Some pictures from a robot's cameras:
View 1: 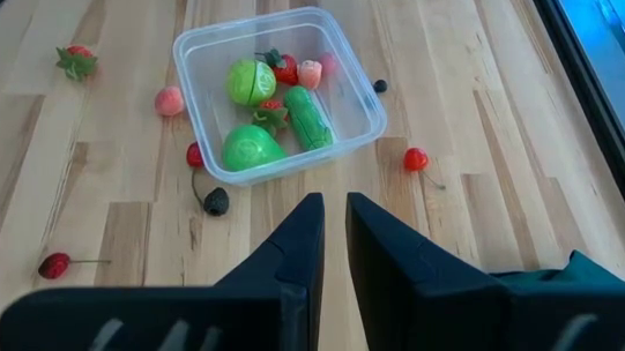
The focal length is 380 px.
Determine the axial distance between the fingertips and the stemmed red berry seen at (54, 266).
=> About 16.2cm.
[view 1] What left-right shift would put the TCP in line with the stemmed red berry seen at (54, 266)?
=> 21.8cm left.
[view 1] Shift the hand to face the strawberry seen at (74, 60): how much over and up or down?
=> 25.3cm left, 0.0cm up.
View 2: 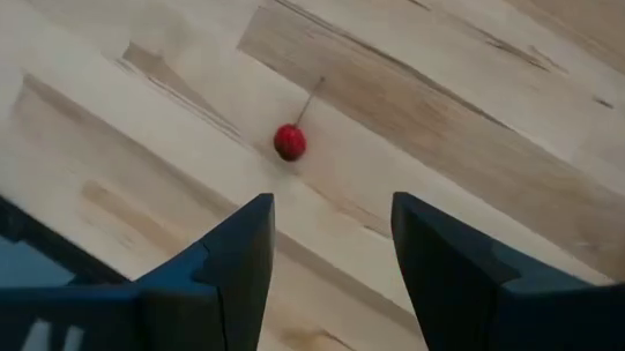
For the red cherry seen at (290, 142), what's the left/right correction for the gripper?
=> 1.6cm left.
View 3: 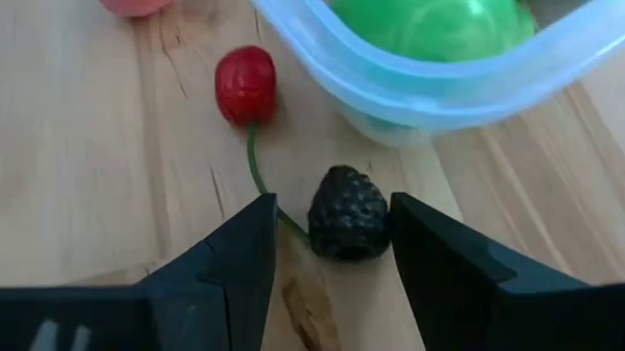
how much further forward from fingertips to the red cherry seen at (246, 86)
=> About 2.0cm.
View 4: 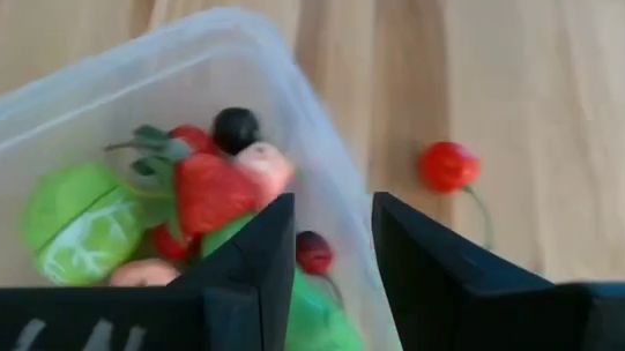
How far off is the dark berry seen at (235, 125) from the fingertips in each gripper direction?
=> 4.0cm left, 0.5cm up, 6.5cm forward.
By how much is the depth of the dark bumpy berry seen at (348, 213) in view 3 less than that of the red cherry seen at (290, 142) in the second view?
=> 12.1cm.
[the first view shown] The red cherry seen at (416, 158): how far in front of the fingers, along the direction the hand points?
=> About 26.5cm.
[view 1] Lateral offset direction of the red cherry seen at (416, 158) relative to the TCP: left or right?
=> Right.
